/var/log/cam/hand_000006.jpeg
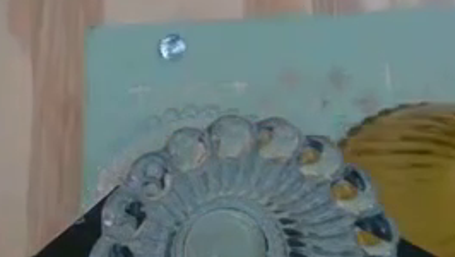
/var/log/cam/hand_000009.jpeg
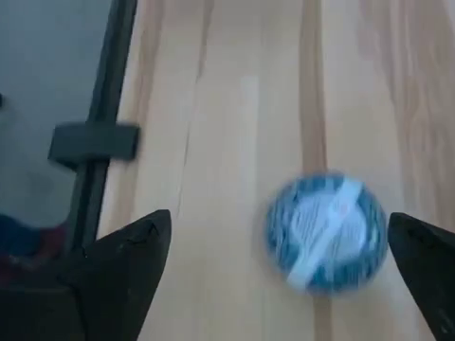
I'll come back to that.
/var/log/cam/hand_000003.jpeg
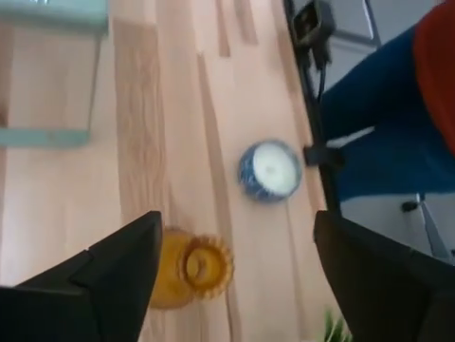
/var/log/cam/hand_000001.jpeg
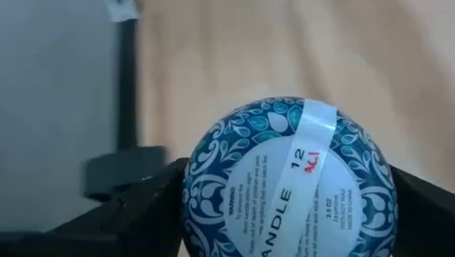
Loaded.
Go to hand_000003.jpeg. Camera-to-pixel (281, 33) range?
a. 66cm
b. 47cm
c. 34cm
b
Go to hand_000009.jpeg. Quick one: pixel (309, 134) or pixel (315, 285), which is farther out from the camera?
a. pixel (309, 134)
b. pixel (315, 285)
a
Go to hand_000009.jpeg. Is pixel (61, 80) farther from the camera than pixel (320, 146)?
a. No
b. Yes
b
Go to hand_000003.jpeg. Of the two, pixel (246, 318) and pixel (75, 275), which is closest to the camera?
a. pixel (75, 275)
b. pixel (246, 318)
a
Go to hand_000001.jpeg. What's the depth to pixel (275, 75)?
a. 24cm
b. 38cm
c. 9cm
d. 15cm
a
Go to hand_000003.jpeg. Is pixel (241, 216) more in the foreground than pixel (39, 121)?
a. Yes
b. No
b
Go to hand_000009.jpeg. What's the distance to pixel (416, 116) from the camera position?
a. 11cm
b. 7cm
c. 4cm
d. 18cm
d
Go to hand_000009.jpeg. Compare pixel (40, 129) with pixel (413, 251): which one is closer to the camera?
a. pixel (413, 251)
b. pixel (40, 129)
a
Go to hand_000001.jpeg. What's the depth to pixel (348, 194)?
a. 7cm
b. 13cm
a
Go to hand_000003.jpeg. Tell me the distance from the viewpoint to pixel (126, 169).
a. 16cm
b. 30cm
b
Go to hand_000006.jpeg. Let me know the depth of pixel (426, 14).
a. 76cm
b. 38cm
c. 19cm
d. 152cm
c
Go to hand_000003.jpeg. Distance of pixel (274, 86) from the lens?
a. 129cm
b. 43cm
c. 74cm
b
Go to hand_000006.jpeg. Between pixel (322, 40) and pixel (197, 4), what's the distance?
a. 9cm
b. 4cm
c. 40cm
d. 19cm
d
